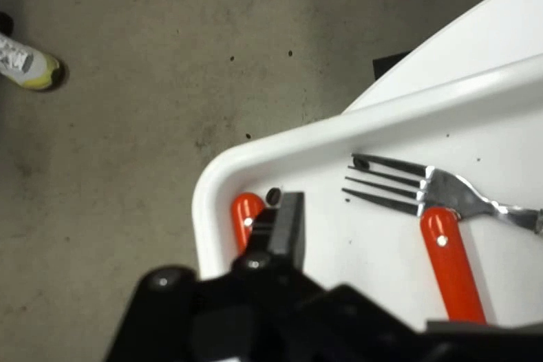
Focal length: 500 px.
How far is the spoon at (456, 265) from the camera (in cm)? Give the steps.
True size ≈ 1.7 cm
Edges: (433, 272), (469, 262)
Size in the image = √((469 − 433)² + (272 − 262)²) = 37 px
Distance from the camera = focal length × true size / size in the image = 500 × 1.7 / 37 = 23.0 cm
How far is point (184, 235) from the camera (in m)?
1.120
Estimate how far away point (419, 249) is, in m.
0.250
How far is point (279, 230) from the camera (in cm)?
13.3
